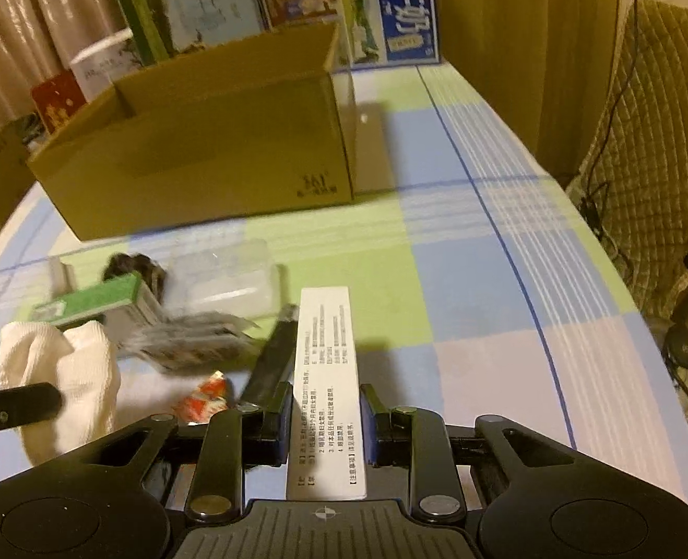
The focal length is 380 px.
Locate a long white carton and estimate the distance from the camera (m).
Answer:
(325, 355), 0.142 m

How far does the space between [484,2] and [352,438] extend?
0.795m

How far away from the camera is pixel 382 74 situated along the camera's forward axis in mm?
579

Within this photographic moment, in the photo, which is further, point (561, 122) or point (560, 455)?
point (561, 122)

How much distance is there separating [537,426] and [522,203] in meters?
0.210

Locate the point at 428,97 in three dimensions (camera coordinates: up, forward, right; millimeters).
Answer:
(256, 500, 120)

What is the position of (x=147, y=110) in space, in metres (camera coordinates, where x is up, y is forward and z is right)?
(0.250, 0.479, -0.280)

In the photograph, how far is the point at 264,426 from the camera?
94 mm

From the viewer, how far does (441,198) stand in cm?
34.7

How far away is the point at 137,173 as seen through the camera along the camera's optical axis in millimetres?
325

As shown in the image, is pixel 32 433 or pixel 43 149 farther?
pixel 43 149

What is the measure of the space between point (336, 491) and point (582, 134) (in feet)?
3.375

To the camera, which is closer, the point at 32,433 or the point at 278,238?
the point at 32,433

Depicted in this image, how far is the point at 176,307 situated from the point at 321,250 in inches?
5.15

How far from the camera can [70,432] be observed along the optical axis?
14.9cm

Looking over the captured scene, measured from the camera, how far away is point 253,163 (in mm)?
322

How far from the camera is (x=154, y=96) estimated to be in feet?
1.519

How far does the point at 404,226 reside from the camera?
32.9 cm
